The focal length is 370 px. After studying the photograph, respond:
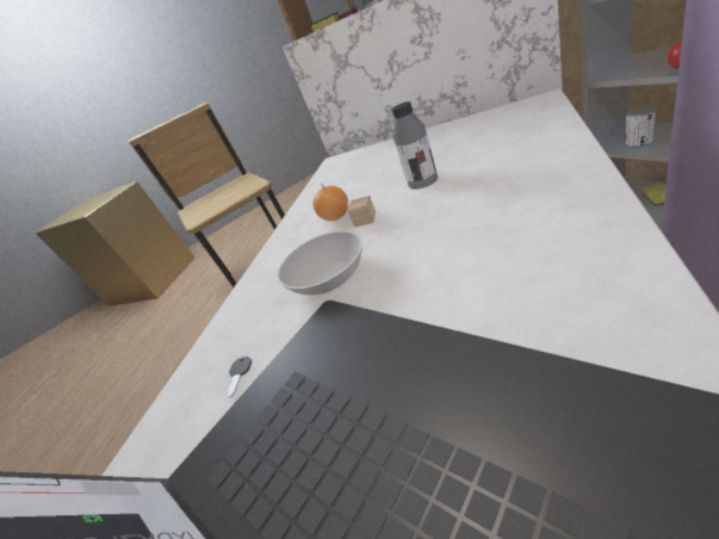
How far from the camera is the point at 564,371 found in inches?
10.33

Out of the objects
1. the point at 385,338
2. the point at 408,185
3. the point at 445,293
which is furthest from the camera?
the point at 408,185

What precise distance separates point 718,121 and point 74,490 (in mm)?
908

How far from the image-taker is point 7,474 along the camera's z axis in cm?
23.2

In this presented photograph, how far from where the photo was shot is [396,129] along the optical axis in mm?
555

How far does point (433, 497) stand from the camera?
0.23 metres

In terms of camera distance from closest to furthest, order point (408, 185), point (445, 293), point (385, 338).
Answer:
point (385, 338)
point (445, 293)
point (408, 185)

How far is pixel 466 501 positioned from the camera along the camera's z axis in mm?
222

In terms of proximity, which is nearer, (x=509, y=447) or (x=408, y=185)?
(x=509, y=447)

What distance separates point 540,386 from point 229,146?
1995 mm

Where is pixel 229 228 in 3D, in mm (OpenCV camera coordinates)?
(-998, -317, 2803)

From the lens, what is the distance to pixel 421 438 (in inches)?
10.25

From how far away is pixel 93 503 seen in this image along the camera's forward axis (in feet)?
0.78

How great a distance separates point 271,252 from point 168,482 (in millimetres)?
370

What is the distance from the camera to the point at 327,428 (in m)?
0.29

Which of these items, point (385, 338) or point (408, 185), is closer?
point (385, 338)

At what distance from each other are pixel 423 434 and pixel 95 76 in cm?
284.2

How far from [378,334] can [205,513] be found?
19.8 centimetres

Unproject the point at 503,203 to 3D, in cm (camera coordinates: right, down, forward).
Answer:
(18.7, -8.6, 47.8)

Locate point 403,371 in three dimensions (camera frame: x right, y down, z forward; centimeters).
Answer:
(3.7, 8.6, 31.2)

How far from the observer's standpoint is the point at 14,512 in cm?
20.2

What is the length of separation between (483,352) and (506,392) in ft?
0.13
